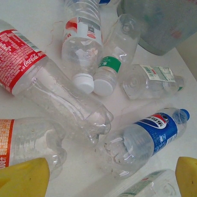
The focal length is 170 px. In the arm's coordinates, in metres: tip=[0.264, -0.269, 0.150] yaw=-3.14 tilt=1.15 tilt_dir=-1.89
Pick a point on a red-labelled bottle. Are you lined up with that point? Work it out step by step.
Red-labelled bottle: pixel (40, 79)
Going straight down, the gripper lands at: (42, 192)
Gap right in the image ≈ -0.041 m
Gap up in the image ≈ 0.104 m
Image right, in the arm's axes = (cos(yaw), sin(yaw)) = (cos(-3.14), sin(-3.14)) = (-1.000, -0.002)
Image up, in the arm's axes = (-sin(yaw), cos(yaw)) = (0.002, -1.000)
Move = gap right · image right + gap up · image up = -0.041 · (-1.000, -0.002) + 0.104 · (0.002, -1.000) = (0.041, -0.104) m
Target = tip + move = (0.264, -0.269) + (0.041, -0.104) = (0.305, -0.373) m
Distance to move = √(0.041² + (-0.104)²) = 0.112 m
Lined up (within 0.02 m)? 0.112 ≥ 0.02, so no
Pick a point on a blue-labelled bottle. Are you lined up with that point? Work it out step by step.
Blue-labelled bottle: pixel (143, 138)
Going straight down, the gripper lands at: (42, 192)
Gap right in the image ≈ 0.106 m
Gap up in the image ≈ 0.069 m
Image right, in the arm's axes = (cos(yaw), sin(yaw)) = (cos(-3.14), sin(-3.14)) = (-1.000, -0.002)
Image up, in the arm's axes = (-sin(yaw), cos(yaw)) = (0.002, -1.000)
Move = gap right · image right + gap up · image up = 0.106 · (-1.000, -0.002) + 0.069 · (0.002, -1.000) = (-0.106, -0.069) m
Target = tip + move = (0.264, -0.269) + (-0.106, -0.069) = (0.158, -0.338) m
Distance to move = √((-0.106)² + (-0.069)²) = 0.126 m
Lined up (within 0.02 m)? 0.126 ≥ 0.02, so no
